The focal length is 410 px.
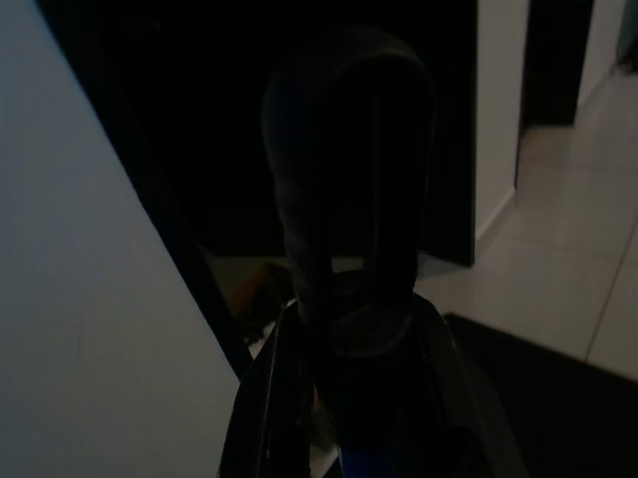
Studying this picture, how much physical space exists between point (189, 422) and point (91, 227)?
29.1 cm

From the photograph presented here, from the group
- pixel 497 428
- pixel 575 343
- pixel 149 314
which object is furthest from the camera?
pixel 575 343

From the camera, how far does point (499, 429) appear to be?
0.209 feet

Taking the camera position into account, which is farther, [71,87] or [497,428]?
[71,87]

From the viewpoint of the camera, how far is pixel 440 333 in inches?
3.01

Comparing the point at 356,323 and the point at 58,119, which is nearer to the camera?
the point at 356,323

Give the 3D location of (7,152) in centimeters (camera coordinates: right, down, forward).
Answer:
(-25.6, -6.6, 32.9)

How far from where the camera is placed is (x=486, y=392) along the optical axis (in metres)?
0.068

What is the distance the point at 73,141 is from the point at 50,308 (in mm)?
156

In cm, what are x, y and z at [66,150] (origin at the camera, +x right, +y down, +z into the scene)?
(-22.6, -7.4, 35.9)

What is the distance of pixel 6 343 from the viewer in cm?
35.7

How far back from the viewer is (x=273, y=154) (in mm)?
61

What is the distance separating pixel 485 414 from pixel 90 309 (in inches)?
16.79

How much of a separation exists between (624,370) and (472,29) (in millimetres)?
764

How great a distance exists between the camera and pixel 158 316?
45.9 cm

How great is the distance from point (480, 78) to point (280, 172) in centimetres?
100.4

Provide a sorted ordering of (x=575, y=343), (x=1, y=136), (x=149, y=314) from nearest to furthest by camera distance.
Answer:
(x=1, y=136) → (x=149, y=314) → (x=575, y=343)

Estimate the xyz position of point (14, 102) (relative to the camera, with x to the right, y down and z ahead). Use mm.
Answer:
(-247, -107, 326)

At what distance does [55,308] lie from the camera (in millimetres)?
379

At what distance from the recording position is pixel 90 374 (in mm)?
416

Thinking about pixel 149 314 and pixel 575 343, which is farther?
pixel 575 343

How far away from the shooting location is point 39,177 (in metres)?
0.349

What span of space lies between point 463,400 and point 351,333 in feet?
0.071
